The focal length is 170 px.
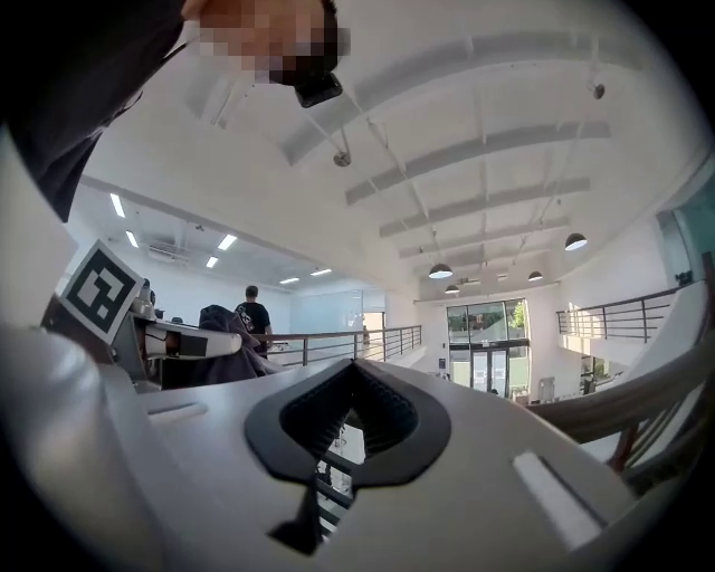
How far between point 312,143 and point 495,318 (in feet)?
21.022

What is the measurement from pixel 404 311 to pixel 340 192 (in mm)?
3652

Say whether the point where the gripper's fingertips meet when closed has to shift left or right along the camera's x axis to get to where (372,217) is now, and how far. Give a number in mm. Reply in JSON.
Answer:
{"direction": "right", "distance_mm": 318}

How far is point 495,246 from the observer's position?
3.593m

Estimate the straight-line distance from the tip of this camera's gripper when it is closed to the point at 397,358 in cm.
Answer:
403.4

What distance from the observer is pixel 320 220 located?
2200 mm

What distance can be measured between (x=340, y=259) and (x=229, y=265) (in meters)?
4.304

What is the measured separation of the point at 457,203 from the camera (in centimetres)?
265.3

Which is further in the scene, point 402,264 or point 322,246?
point 402,264

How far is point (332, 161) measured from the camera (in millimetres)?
1956

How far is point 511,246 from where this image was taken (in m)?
3.438

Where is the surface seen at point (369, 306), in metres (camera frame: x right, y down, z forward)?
(0.340, 0.643, 4.576)

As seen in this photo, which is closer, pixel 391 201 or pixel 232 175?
pixel 232 175

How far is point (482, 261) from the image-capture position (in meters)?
4.127

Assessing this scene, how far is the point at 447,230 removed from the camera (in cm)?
335.0

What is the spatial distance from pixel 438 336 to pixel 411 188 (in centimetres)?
481.4

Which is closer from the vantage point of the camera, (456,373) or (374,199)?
(374,199)

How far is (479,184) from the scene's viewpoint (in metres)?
2.134

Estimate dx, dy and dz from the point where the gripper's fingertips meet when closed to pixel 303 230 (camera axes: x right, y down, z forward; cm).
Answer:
(-64.2, -69.1, 185.4)

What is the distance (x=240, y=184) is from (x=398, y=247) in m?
3.640

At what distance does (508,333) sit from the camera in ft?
13.750

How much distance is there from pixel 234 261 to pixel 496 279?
7.594 m

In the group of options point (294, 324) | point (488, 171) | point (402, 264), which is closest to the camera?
point (488, 171)

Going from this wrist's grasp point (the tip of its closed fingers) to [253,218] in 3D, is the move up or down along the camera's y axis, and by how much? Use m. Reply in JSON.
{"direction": "up", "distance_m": 0.681}

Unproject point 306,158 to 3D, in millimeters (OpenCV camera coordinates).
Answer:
(-562, -1406, 1611)

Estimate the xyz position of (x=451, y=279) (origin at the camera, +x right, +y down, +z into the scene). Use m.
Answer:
(3.198, -0.110, 5.262)

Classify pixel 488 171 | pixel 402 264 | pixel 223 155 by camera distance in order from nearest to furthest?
pixel 223 155, pixel 488 171, pixel 402 264
